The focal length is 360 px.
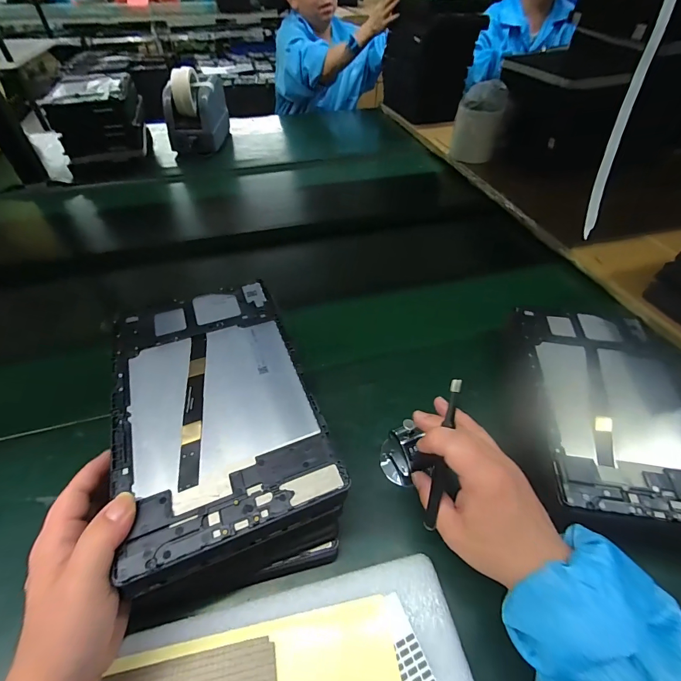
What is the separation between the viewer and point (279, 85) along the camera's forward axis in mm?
1128

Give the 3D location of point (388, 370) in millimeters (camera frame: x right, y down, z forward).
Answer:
(60, 37, 446)

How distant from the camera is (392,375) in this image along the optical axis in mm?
440

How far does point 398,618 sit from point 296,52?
130.6 centimetres

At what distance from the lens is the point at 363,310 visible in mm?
558

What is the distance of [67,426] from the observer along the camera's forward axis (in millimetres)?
389

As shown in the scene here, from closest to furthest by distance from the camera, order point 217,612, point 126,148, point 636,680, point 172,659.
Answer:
point 636,680 → point 172,659 → point 217,612 → point 126,148

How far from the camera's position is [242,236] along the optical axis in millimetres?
856

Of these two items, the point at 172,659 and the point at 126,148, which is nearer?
the point at 172,659

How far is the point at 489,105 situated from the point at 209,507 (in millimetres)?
883

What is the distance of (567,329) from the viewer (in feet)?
1.377

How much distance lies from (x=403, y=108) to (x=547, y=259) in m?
0.676

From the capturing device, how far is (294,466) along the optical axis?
0.831 feet

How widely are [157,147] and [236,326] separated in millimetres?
910

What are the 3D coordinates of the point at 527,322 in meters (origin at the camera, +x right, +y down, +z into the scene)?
(0.222, -0.022, 0.428)

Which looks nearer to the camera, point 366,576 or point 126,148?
point 366,576

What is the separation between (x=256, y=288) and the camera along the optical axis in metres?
0.383

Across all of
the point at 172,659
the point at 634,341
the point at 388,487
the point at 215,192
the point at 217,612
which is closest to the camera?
the point at 172,659

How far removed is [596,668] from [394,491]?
0.173m

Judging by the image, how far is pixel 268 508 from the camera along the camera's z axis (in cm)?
23.6

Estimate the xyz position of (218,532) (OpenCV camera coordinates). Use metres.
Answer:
(-0.077, 0.120, 0.226)

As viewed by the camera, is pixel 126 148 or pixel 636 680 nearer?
pixel 636 680

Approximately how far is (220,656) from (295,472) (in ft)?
0.472
